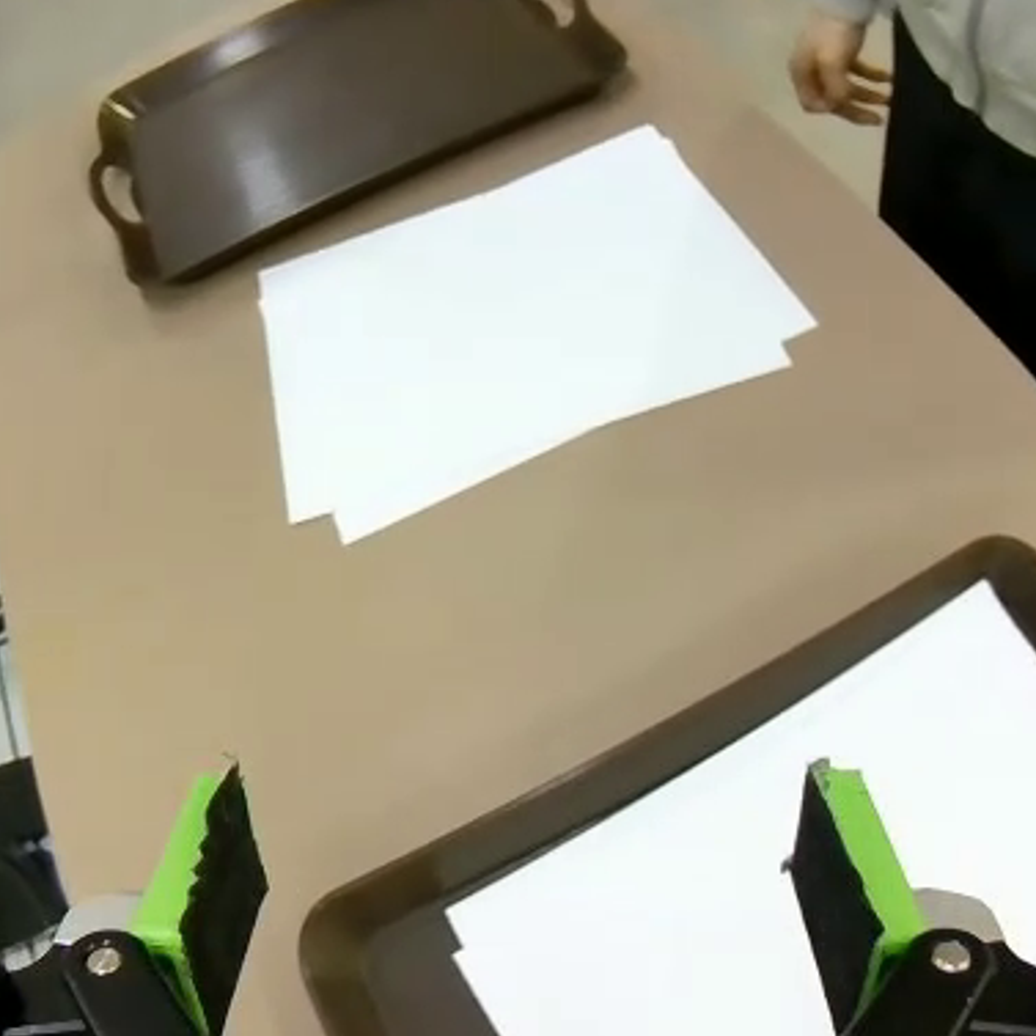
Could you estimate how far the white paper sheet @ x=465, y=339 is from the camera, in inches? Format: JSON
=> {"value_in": 23.4}
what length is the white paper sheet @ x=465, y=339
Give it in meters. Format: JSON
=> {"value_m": 0.311}
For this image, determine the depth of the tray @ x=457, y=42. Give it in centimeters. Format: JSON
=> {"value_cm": 74.8}
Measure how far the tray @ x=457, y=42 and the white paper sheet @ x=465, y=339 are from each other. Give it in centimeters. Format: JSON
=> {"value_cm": 31.5}
